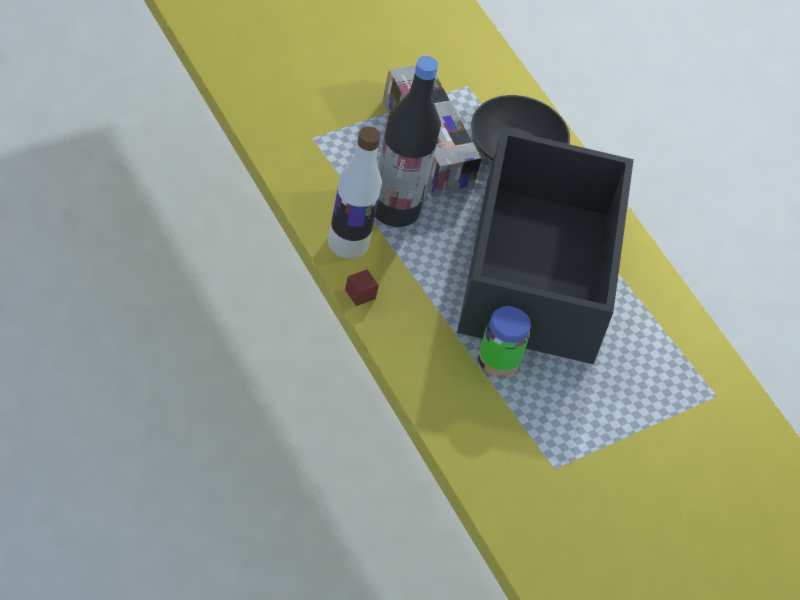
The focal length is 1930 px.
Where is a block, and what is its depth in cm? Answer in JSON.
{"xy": [361, 287], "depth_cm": 273.4}
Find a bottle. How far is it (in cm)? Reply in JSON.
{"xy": [409, 149], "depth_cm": 272.9}
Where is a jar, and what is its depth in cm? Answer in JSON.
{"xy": [504, 341], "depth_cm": 264.7}
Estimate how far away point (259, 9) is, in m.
3.106
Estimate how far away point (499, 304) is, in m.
2.688
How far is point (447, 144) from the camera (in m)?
2.882
